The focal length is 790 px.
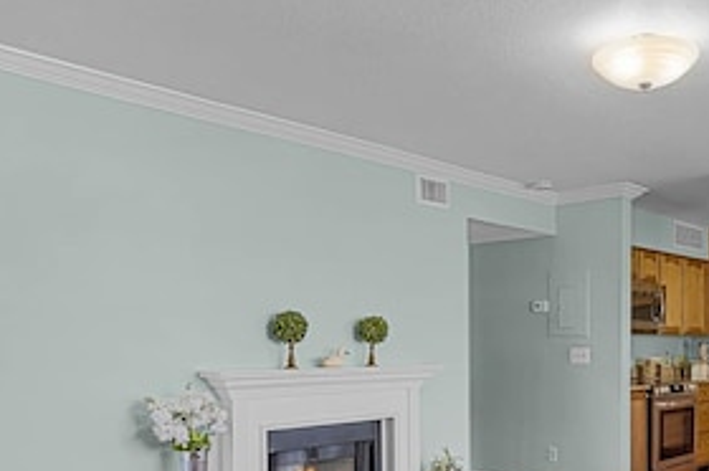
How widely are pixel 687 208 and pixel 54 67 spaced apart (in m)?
4.99

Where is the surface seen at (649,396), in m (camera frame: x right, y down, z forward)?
(2.43, 1.31, 6.11)

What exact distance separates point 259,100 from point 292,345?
127 cm

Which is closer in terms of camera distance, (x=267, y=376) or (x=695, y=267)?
(x=267, y=376)

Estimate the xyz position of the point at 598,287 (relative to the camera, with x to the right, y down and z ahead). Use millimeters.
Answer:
(1873, 385, 5844)

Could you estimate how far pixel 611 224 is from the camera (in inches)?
229

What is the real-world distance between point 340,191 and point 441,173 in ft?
2.78

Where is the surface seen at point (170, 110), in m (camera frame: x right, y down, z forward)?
(-0.83, -0.57, 4.19)

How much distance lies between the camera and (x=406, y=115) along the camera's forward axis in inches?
168

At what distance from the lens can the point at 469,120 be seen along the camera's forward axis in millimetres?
4310

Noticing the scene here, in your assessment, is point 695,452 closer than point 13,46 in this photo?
No

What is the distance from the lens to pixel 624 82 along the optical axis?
2.99 meters

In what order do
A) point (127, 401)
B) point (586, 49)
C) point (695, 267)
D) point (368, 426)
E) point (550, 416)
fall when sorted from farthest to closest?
point (695, 267), point (550, 416), point (368, 426), point (127, 401), point (586, 49)

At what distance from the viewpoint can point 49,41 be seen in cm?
359

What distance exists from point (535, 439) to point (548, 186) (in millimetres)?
2077

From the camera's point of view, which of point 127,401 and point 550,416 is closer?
point 127,401

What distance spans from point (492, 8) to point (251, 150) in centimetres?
188

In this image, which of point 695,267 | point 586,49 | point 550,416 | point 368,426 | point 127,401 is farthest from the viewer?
point 695,267

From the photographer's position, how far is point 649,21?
288 centimetres

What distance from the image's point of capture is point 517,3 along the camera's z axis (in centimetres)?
286

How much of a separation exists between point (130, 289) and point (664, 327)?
15.7 feet

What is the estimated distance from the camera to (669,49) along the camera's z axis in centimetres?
288

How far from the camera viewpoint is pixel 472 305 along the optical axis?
692 centimetres
